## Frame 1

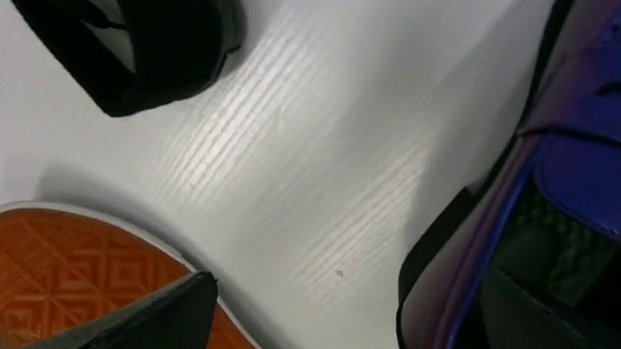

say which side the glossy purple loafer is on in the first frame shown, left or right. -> Right.
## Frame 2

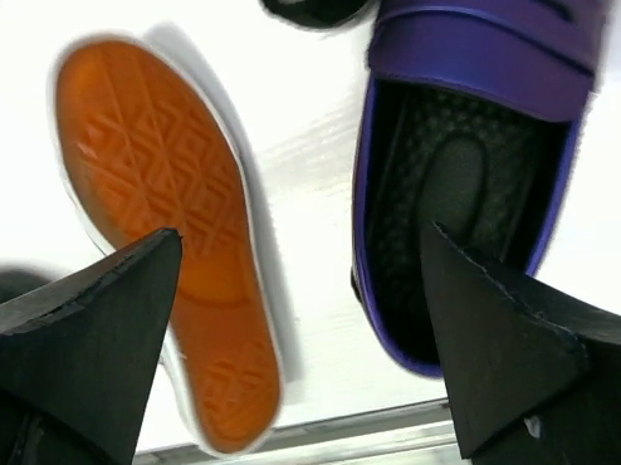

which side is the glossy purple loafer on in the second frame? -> Right.
